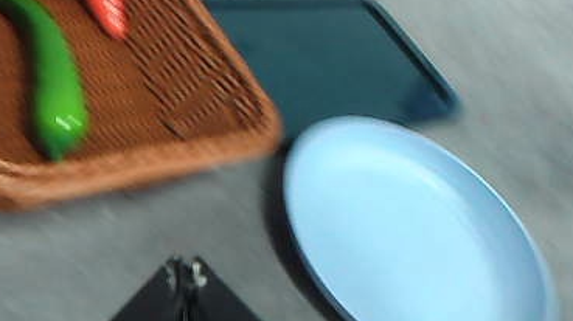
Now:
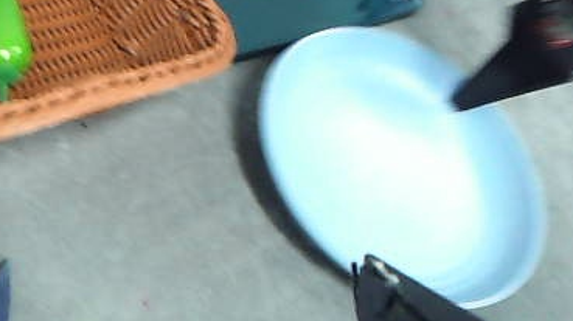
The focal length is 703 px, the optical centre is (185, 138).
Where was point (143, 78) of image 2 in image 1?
[191, 152]
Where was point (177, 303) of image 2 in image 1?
out of view
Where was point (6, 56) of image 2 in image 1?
[64, 125]
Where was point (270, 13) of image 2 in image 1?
[313, 109]
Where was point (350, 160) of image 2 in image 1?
[388, 255]
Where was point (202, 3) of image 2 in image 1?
[251, 90]
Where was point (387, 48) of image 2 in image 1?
[427, 150]
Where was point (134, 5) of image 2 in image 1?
[186, 91]
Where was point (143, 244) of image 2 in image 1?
hidden
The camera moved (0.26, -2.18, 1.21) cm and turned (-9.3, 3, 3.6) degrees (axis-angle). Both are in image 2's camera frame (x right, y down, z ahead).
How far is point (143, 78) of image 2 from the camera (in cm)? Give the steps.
In image 1: (191, 152)
Lens distortion: small
Without the rotation = (191, 152) rotated by (9.3, -3, -3.6) degrees = (151, 38)
Disparity in y = 38 - 78 = -40 px
Pixels from centre = 38 - 138 = -100 px
Depth = (focal length * move down - pixels from centre * move ahead) / disparity = (703 * (-2.18) - (-100) * 1.21) / (-40) = (-1532.54 - (-121)) / (-40) = -1411.54 / (-40) = 35.3 cm
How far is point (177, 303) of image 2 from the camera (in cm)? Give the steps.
In image 1: out of view, so can't triangulate
Estimated depth: about 36.5 cm
